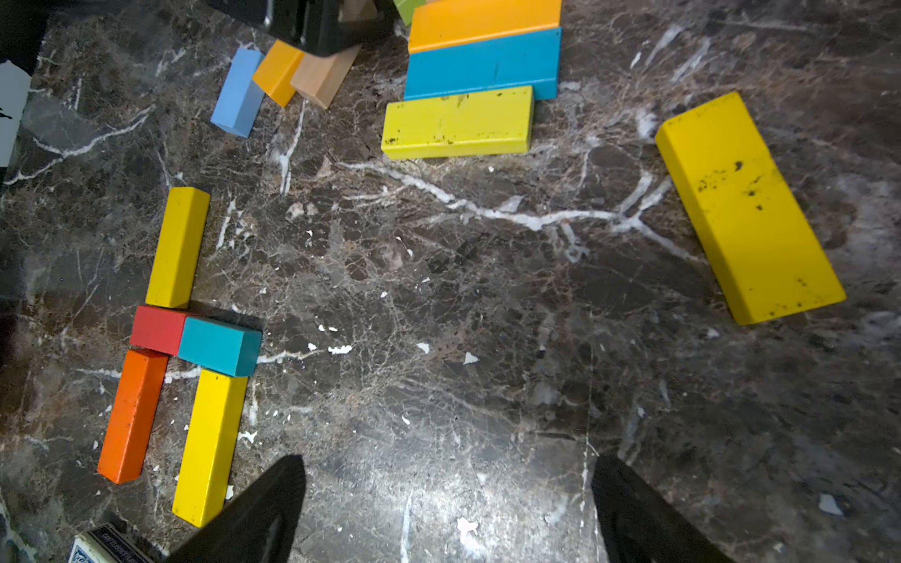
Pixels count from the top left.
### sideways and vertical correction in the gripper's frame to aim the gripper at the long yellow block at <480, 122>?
Right by 1.8 centimetres; up by 8.7 centimetres

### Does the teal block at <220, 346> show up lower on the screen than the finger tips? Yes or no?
No

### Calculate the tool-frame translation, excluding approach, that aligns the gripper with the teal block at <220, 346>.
Left by 15.6 centimetres; down by 4.2 centimetres

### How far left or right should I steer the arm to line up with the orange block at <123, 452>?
Left by 24.4 centimetres

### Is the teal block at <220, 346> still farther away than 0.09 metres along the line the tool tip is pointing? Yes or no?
Yes

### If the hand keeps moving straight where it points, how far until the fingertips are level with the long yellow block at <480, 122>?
13.4 centimetres

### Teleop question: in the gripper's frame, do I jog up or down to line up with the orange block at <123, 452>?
Down

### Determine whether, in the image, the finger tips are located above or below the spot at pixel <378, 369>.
Below

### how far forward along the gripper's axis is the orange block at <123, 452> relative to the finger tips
9.7 centimetres

